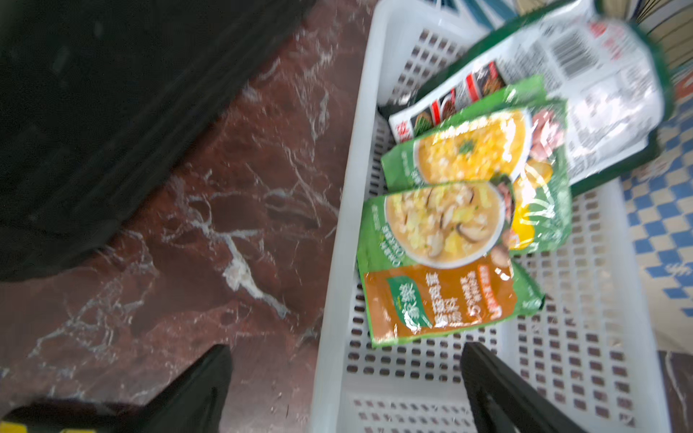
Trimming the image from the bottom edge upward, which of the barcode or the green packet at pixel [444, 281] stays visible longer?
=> the barcode
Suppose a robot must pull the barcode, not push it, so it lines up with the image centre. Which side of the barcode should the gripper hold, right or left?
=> left
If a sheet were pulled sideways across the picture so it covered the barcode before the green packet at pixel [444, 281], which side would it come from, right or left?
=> right
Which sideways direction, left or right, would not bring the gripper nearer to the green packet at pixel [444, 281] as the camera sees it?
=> left
